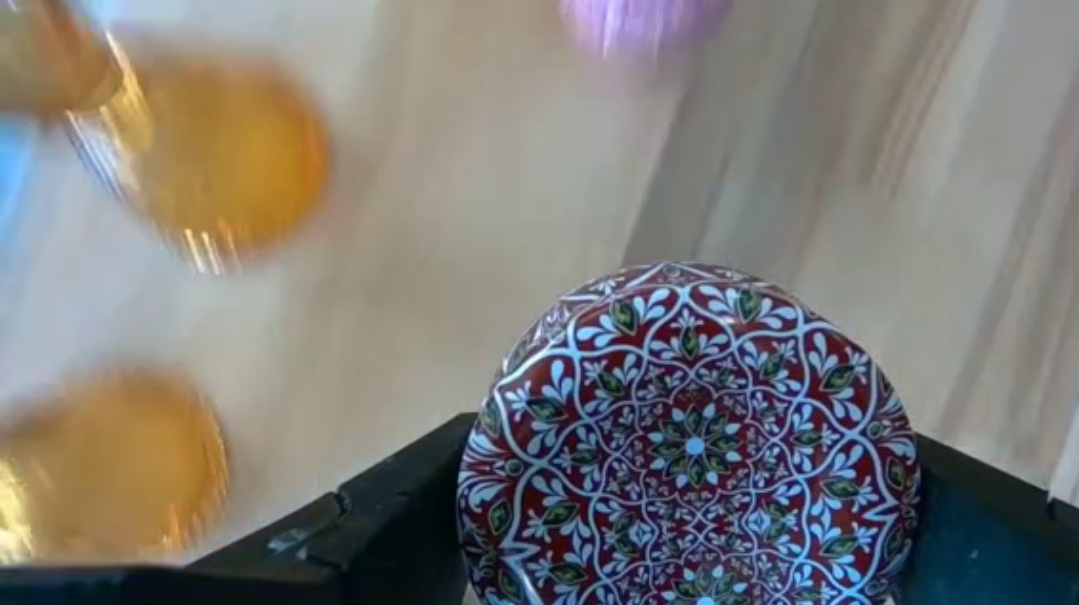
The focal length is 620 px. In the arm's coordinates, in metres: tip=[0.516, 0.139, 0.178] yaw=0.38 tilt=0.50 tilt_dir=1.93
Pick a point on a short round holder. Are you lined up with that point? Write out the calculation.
Short round holder: pixel (692, 468)
Spot straight below the gripper: (672, 458)
Offset right in the image ~ 0.000 m
Offset up in the image ~ -0.001 m
Image right, in the arm's axes = (cos(yaw), sin(yaw)) = (cos(0.38), sin(0.38)) = (0.929, 0.371)
Image up, in the arm's axes = (-sin(yaw), cos(yaw)) = (-0.371, 0.929)
Move = offset right * image right + offset up * image up = 0.000 * (0.929, 0.371) + (-0.001) * (-0.371, 0.929) = (0.000, -0.001) m
Target = tip + move = (0.516, 0.139) + (0.000, -0.001) = (0.516, 0.138) m
Length of the move = sqrt(0.000**2 + (-0.001)**2) = 0.001 m
Lined up (within 0.02 m)? 0.001 < 0.02, so yes
